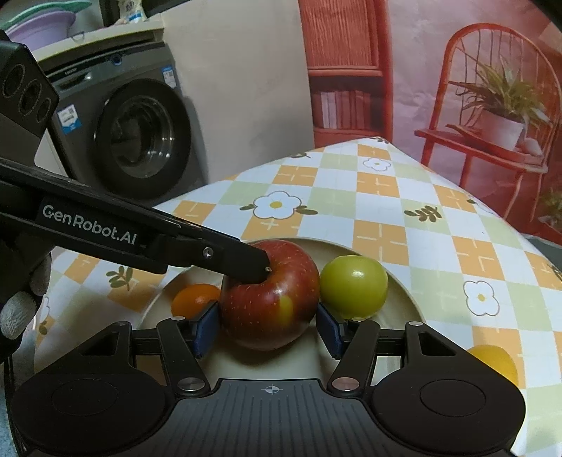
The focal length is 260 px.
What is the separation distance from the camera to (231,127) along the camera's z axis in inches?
41.91

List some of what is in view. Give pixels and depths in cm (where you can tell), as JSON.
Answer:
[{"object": "green fruit", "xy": [353, 285], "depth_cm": 15.2}, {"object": "cream plate", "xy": [396, 303], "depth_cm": 16.1}, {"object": "checked tablecloth", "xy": [457, 218], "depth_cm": 24.8}, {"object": "lemon", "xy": [498, 362]}, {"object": "red apple", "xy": [270, 291], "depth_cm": 12.2}, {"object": "small orange", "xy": [196, 298], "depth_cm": 17.2}]

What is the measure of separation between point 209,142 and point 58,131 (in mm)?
726

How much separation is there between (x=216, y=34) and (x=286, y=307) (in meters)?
1.102

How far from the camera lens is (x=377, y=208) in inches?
10.86

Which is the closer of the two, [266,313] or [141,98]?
[266,313]

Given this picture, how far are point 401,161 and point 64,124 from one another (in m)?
0.885

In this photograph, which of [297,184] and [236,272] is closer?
[236,272]

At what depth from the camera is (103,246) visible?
0.235 ft

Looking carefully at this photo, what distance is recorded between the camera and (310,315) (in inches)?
5.22

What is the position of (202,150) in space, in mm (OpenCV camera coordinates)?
(-328, -468, 1213)

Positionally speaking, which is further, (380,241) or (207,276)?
(380,241)

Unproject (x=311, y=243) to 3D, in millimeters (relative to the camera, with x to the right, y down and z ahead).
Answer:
(34, -2, 210)

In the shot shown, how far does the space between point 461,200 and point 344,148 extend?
0.682 ft

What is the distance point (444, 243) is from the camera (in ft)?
0.733

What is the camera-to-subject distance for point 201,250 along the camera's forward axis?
0.356ft

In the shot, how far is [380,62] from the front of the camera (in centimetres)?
46.0

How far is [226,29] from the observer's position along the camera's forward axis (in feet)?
2.453
